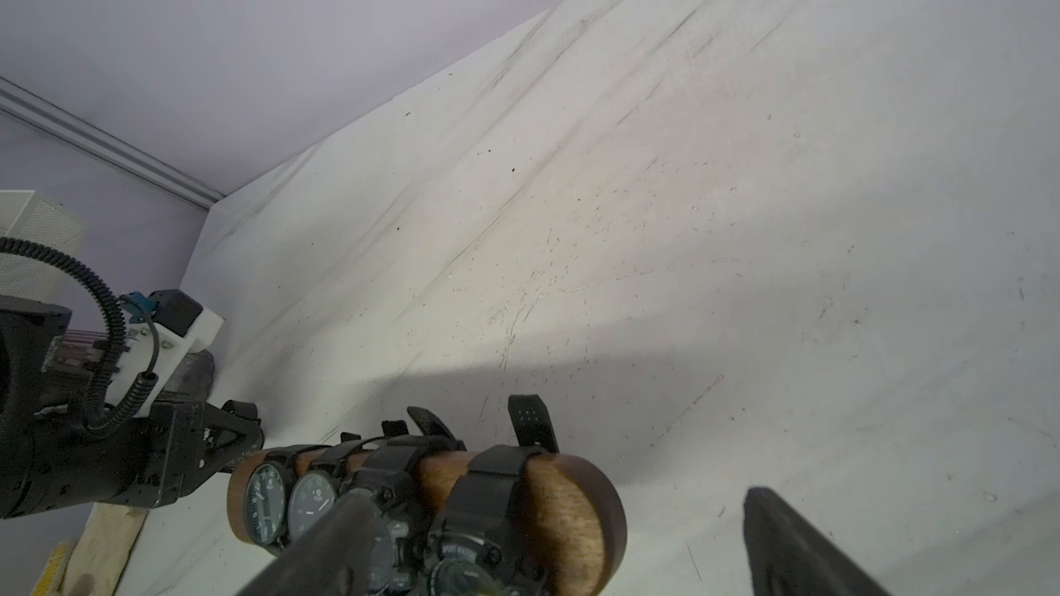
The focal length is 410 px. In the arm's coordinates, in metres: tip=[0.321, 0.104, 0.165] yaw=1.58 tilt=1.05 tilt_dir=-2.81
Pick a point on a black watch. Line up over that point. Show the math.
Black watch: at (484, 580)
Going straight down, the gripper lands at: (695, 517)
Gap right in the picture ≈ -0.054 m
Gap up in the picture ≈ -0.019 m
Picture right, in the arm's axes = (cos(yaw), sin(yaw)) = (cos(1.58), sin(1.58)) = (-0.009, 1.000)
Picture up, in the arm's axes = (-sin(yaw), cos(yaw)) = (-1.000, -0.009)
Move = gap right × picture right + gap up × picture up = -0.054 × (-0.009, 1.000) + (-0.019) × (-1.000, -0.009) = (0.019, -0.054) m
Target = tip + move = (0.321, 0.104) + (0.019, -0.054) = (0.340, 0.050) m
Distance to move = √(0.019² + (-0.054)²) = 0.057 m
Lined up before the move (within 0.02 m)? 0.057 ≥ 0.02, so no
